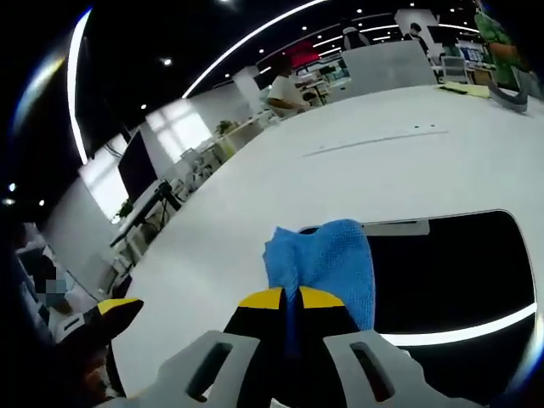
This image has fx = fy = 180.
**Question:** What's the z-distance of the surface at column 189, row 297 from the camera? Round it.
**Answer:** 8 inches

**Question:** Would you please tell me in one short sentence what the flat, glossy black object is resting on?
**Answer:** The glossy black object is resting on the white table.

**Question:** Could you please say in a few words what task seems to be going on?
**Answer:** Wiping a glossy black surface

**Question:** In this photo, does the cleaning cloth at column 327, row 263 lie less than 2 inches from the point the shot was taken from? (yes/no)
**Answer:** no

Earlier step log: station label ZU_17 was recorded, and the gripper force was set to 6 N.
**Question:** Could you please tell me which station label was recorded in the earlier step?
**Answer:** The station label recorded earlier was ZU_17.

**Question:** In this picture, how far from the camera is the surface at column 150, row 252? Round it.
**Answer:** 16 inches

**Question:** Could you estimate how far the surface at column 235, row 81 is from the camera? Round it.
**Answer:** 184 inches

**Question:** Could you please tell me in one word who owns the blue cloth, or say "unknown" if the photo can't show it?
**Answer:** Unknown

